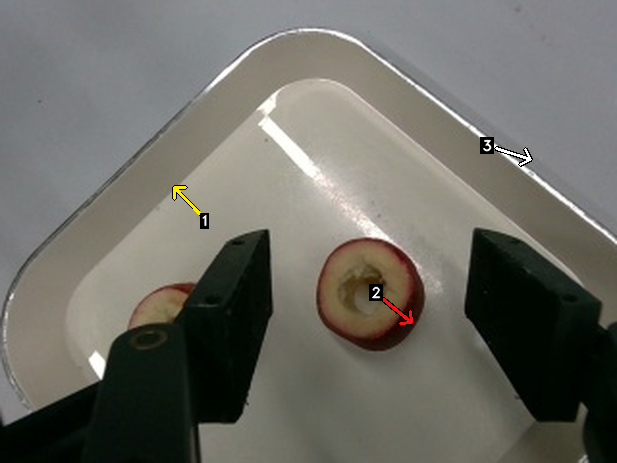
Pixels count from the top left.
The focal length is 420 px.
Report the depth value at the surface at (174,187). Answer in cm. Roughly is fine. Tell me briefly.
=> Looks like 15 cm.
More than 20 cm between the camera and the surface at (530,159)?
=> no
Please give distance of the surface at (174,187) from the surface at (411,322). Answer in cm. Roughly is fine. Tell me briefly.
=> Best guess: 10 cm.
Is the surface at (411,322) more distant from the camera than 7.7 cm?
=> yes
